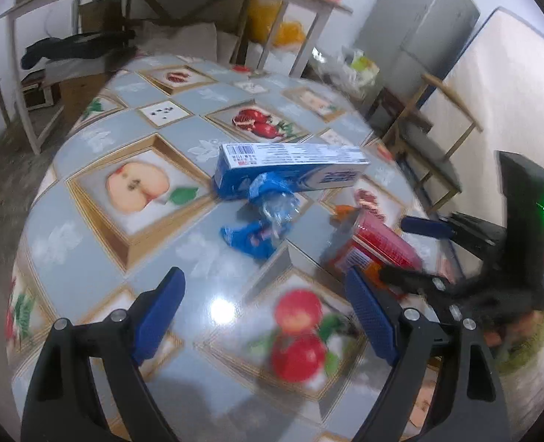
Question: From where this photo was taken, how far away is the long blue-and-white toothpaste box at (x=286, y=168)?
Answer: Approximately 225mm.

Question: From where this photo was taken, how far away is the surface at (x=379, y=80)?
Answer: Approximately 1302mm.

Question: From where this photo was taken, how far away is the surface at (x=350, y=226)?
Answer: Approximately 189mm.

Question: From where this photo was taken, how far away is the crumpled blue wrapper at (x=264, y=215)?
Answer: Approximately 193mm.

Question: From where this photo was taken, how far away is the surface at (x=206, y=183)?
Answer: Approximately 231mm.

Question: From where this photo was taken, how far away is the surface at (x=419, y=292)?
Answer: Approximately 127mm.

